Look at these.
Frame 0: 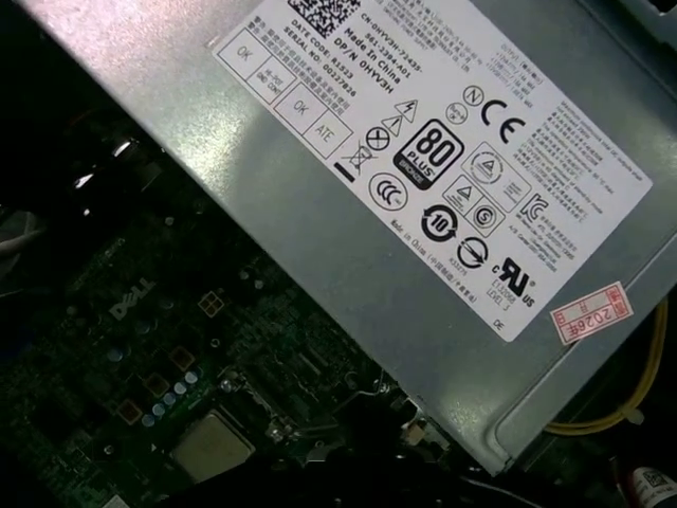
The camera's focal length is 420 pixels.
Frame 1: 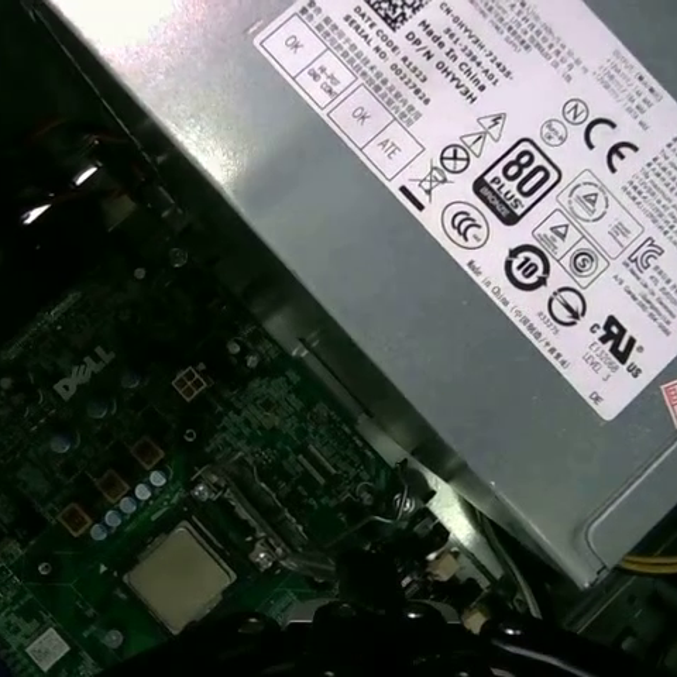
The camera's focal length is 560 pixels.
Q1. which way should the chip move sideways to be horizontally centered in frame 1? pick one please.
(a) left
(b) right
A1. b

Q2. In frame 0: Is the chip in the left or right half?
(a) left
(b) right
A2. a

